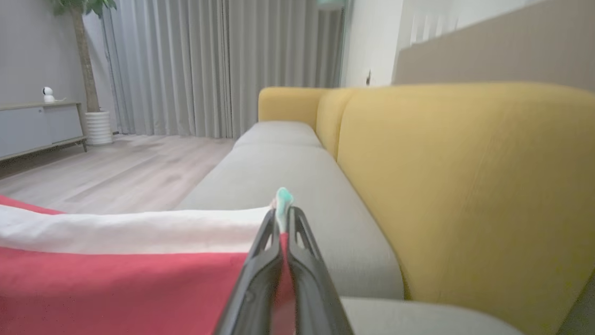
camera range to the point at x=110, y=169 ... 6.8 feet
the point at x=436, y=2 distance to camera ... 5.1 feet
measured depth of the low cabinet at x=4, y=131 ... 5.7 feet
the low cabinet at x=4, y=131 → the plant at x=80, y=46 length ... 4.5 feet
